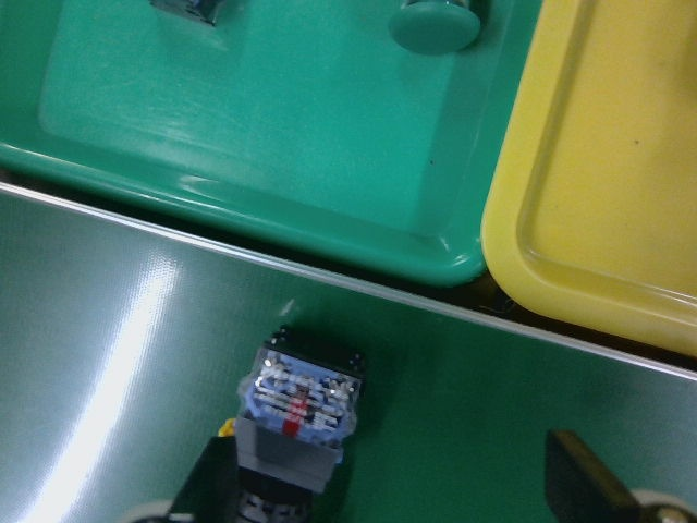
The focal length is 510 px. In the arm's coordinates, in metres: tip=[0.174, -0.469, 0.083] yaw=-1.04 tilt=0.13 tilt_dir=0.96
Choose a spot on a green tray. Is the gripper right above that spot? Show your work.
Green tray: at (281, 124)
Where the gripper would land: (387, 424)
Offset right in the image ≈ -0.047 m
Offset up in the image ≈ 0.124 m
Image right, in the arm's axes = (cos(yaw), sin(yaw)) = (cos(-1.04), sin(-1.04)) = (0.506, -0.862)
Image up, in the arm's axes = (-sin(yaw), cos(yaw)) = (0.862, 0.506)
Move = offset right × image right + offset up × image up = -0.047 × (0.506, -0.862) + 0.124 × (0.862, 0.506) = (0.083, 0.103) m
Target = tip + move = (0.174, -0.469) + (0.083, 0.103) = (0.257, -0.366) m
Length of the move = √(0.083² + 0.103²) = 0.132 m
Lined up (within 0.02 m)? 0.132 ≥ 0.02, so no
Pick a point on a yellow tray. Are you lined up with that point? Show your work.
Yellow tray: at (589, 234)
Where the gripper would land: (387, 424)
Offset right in the image ≈ 0.097 m
Offset up in the image ≈ 0.067 m
Image right, in the arm's axes = (cos(yaw), sin(yaw)) = (cos(-1.04), sin(-1.04)) = (0.506, -0.862)
Image up, in the arm's axes = (-sin(yaw), cos(yaw)) = (0.862, 0.506)
Move = offset right × image right + offset up × image up = 0.097 × (0.506, -0.862) + 0.067 × (0.862, 0.506) = (0.107, -0.050) m
Target = tip + move = (0.174, -0.469) + (0.107, -0.050) = (0.281, -0.519) m
Length of the move = √(0.107² + (-0.050)²) = 0.118 m
Lined up (within 0.02 m)? 0.118 ≥ 0.02, so no
